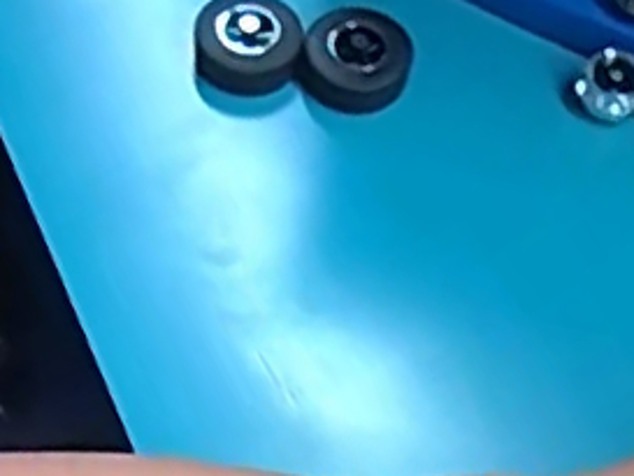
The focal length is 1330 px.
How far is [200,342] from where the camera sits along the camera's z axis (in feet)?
1.350

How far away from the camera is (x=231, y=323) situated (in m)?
0.421

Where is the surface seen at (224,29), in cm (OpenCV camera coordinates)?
(-3.2, -7.3, 47.0)

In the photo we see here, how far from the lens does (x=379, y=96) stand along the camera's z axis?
46.9cm

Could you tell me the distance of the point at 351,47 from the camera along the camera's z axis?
0.474 metres

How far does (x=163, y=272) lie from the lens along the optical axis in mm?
419

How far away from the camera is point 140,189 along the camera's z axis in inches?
17.08

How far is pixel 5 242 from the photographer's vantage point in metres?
0.683

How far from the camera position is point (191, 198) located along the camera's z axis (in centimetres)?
44.2

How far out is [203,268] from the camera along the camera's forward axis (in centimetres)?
42.7
